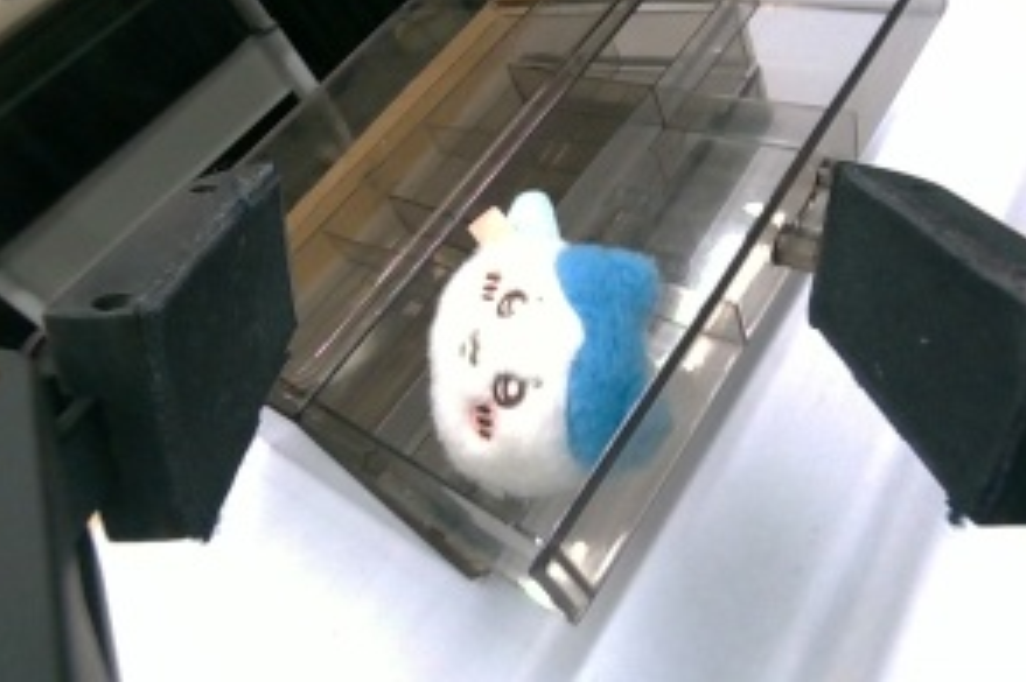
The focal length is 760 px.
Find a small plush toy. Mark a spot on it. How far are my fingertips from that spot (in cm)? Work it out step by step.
Where the fingertips would meet: pixel (548, 230), depth ≈ 10.8 cm
Small plush toy: pixel (537, 358), depth ≈ 17.0 cm
Forward = object depth − fingertip depth = 17.0 − 10.8 = 6.2 cm
Right of the fingertips ≈ 0.0 cm
Down from the fingertips ≈ 2.6 cm
Distance = √(forward² + right² + down²) = √(6.2² + 0.0² + 2.6²) = 6.7 cm
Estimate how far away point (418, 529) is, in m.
0.224
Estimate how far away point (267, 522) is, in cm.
30.3
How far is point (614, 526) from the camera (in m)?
0.163
